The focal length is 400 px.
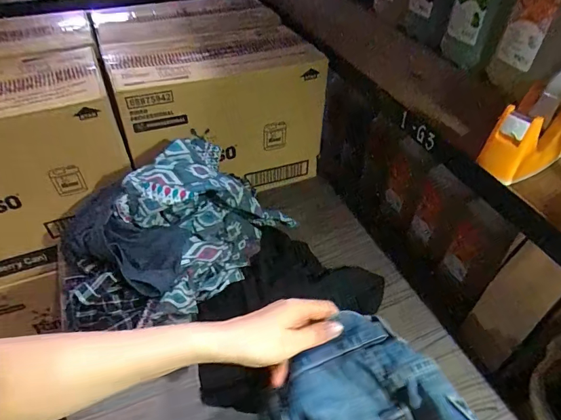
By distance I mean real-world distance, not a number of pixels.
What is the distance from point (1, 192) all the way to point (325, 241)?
0.581 meters

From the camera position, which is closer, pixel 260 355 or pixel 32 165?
pixel 260 355

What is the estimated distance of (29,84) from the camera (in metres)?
0.673

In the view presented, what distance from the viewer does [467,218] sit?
89.0cm

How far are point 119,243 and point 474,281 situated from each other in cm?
75.5

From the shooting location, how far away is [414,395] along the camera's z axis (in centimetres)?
36.8

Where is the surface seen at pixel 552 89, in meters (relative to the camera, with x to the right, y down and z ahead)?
(0.342, -0.152, 0.502)

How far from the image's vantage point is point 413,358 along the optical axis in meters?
0.392

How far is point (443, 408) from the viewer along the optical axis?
35.5 centimetres

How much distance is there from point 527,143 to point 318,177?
52.2 centimetres

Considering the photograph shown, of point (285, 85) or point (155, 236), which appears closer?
point (155, 236)

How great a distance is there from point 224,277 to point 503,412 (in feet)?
1.499

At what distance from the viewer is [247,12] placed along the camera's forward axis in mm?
931

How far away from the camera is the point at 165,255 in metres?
0.646

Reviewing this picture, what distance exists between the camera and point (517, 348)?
679mm

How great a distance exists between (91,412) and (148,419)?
3.18 inches

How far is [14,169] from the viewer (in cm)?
66.1

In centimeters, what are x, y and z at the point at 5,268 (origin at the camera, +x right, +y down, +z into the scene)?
(-52.2, 11.2, 76.5)

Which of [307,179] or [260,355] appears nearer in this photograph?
[260,355]

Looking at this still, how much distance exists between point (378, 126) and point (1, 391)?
842 mm

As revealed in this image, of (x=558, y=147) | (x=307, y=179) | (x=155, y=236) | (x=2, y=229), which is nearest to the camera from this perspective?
(x=558, y=147)

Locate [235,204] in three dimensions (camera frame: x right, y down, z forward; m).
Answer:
(-0.077, -0.010, 0.675)

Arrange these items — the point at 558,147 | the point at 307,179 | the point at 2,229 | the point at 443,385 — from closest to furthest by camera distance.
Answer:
the point at 443,385 → the point at 558,147 → the point at 2,229 → the point at 307,179
